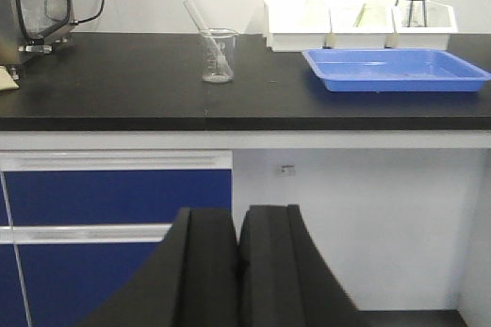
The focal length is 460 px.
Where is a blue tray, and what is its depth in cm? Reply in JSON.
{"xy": [373, 70], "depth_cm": 102.9}
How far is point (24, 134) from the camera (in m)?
0.757
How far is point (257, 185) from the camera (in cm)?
121.0
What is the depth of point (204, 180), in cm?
81.5
